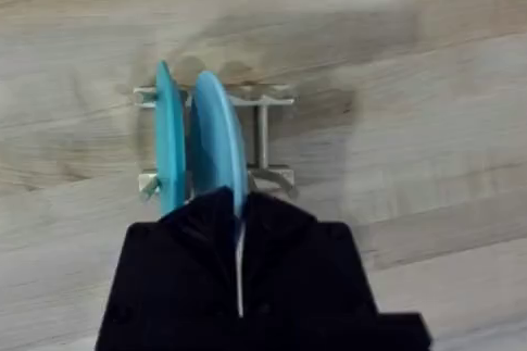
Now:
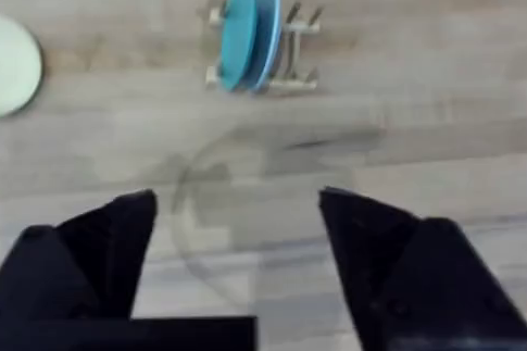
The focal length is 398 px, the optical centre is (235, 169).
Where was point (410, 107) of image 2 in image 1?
[431, 183]
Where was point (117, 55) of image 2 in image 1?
[19, 171]
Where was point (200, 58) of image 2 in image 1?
[135, 158]
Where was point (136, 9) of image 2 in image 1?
[32, 102]
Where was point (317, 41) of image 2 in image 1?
[295, 111]
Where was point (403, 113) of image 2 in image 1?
[422, 193]
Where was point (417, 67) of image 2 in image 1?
[440, 128]
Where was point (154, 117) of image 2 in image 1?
[85, 246]
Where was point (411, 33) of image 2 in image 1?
[429, 80]
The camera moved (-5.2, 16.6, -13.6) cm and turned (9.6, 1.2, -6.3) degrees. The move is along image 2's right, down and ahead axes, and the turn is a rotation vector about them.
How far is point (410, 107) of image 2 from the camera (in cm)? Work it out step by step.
Match in image 1: (431, 183)
Lens distortion: small
Without the rotation = (431, 183) rotated by (-9.6, -1.2, 6.3) degrees = (419, 272)
Disparity in y = 272 - 107 = 165 px
Pixels from centre = 272 - 169 = 103 px
Depth = (focal length * move down - pixels from centre * move ahead) / disparity = (398 * 16.6 - 103 * (-13.6)) / 165 = (6606.8 - (-1400.8)) / 165 = 8007.6 / 165 = 48.5 cm
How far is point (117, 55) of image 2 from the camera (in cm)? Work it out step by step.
Match in image 1: (19, 171)
Lens distortion: small
Without the rotation = (19, 171) rotated by (-9.6, -1.2, 6.3) degrees = (3, 214)
Disparity in y = 214 - 55 = 159 px
Pixels from centre = 214 - 169 = 45 px
Depth = (focal length * move down - pixels from centre * move ahead) / disparity = (398 * 16.6 - 45 * (-13.6)) / 159 = (6606.8 - (-612)) / 159 = 7218.8 / 159 = 45.4 cm
